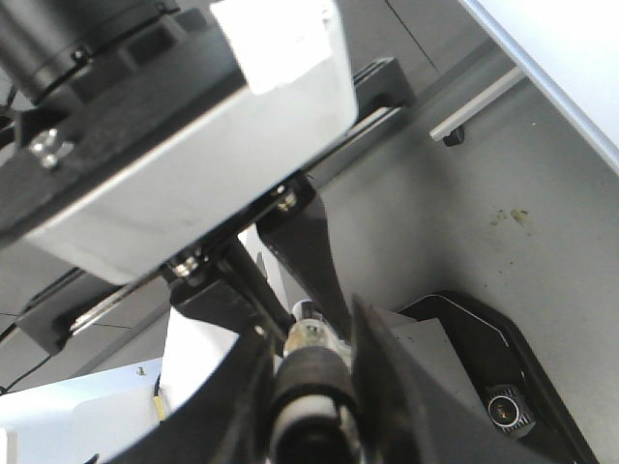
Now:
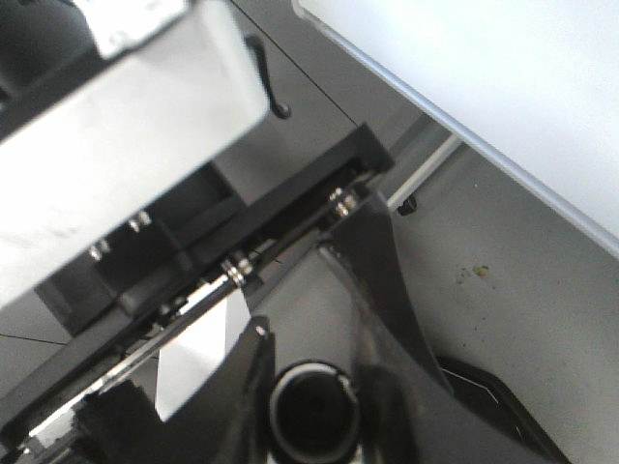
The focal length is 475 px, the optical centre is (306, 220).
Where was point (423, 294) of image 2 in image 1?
[453, 230]
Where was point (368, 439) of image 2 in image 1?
on the gripper
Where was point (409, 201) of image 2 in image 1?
[457, 132]
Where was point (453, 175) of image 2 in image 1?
[509, 109]
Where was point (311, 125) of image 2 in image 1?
[364, 36]
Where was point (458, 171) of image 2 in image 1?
[517, 105]
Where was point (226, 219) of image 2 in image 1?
moved
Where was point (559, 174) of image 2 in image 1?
out of view
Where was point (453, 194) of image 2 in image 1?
[505, 130]
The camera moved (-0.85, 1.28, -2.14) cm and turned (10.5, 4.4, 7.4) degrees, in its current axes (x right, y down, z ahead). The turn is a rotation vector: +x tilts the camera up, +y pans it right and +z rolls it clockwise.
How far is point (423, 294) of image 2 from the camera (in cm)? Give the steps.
In image 1: (453, 230)
Lens distortion: small
Without the rotation = (453, 230) rotated by (-10.5, -4.4, -7.4) degrees = (422, 300)
Shift in y = 300 − 294 = 6 px, too small to triangulate
Depth ≈ 113.3 cm
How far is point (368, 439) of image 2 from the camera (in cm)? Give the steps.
In image 1: it moves with the camera, so can't triangulate
Depth ≈ 6.8 cm
